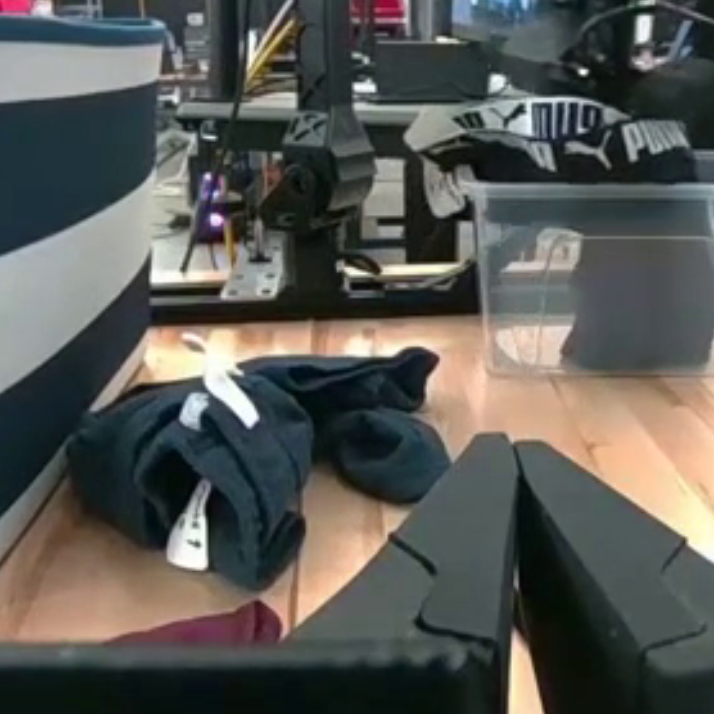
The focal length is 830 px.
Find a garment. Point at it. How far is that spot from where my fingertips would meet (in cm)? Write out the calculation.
Where the fingertips would meet: at (513, 471), depth ~ 11.0 cm
Garment: at (335, 404), depth ~ 55.8 cm
Ahead = object depth - fingertip depth = 55.8 - 11.0 = 44.8 cm
Right of the fingertips ~ -7.8 cm
Down from the fingertips ~ 3.4 cm
Straight-line distance = sqrt(ahead**2 + right**2 + down**2) = sqrt(44.8**2 + (-7.8)**2 + 3.4**2) = 45.6 cm
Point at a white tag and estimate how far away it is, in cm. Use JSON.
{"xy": [186, 540], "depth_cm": 43.7}
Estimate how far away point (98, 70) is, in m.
0.49
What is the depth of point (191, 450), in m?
0.41
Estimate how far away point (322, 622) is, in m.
0.06
